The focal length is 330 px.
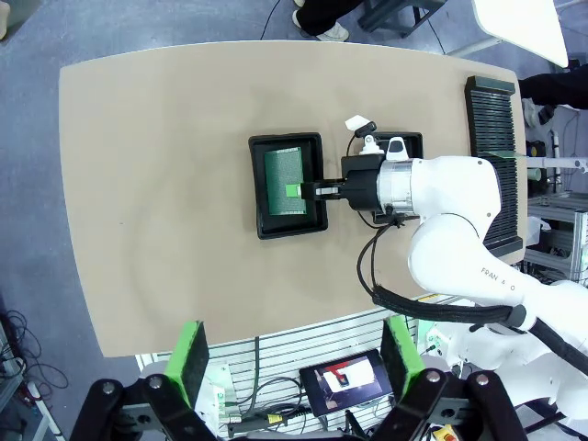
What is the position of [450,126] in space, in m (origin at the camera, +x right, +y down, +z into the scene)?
(0.385, -0.242, 0.728)

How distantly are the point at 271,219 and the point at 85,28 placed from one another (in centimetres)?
137.8

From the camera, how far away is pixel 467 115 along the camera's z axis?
73.9 centimetres

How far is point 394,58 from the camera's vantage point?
0.66 metres

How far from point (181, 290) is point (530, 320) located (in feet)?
1.97

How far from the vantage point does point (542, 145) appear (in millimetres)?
1928

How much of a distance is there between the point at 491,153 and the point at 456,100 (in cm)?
17.1

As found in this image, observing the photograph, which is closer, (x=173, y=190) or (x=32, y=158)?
(x=173, y=190)

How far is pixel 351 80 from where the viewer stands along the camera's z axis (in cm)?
64.2

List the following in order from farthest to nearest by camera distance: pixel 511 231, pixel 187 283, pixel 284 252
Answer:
pixel 511 231
pixel 284 252
pixel 187 283

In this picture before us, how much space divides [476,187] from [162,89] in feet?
1.80

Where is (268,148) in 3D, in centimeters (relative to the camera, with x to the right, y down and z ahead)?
(-4.8, -14.5, 61.7)

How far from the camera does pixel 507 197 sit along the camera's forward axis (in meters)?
0.80

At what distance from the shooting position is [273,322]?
676 millimetres

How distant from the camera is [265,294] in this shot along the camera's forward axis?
0.66 m

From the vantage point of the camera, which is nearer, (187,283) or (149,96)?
(149,96)

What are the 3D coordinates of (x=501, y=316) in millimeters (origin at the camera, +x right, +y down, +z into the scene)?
(272, 121, 365)

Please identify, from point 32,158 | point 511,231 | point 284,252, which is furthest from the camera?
point 32,158

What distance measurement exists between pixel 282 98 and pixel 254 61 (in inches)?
3.70

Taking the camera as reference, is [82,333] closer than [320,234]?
No

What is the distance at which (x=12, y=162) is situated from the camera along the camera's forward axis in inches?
44.92

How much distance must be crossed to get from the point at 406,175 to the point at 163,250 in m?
0.45

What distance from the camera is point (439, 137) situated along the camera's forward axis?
0.72m
